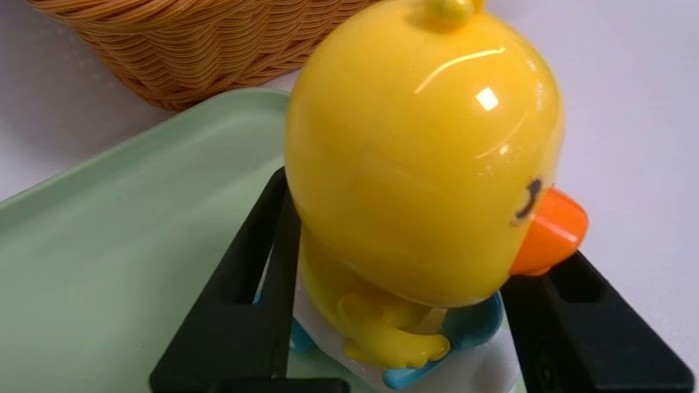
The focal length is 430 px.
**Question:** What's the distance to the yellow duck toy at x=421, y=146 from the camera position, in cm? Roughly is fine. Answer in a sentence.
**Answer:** Along the camera's viewing axis, the yellow duck toy at x=421, y=146 is 7 centimeters out.

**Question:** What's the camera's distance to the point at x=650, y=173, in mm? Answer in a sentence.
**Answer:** In this image, the depth of the point at x=650, y=173 is roughly 225 millimeters.

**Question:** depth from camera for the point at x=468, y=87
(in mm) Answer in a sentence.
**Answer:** The point at x=468, y=87 sits 71 millimeters from the camera.

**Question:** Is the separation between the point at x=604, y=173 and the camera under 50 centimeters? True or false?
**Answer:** true

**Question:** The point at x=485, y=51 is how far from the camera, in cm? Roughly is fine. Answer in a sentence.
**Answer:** In camera coordinates, the point at x=485, y=51 has a depth of 7 centimeters.

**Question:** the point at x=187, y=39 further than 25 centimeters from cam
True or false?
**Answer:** false

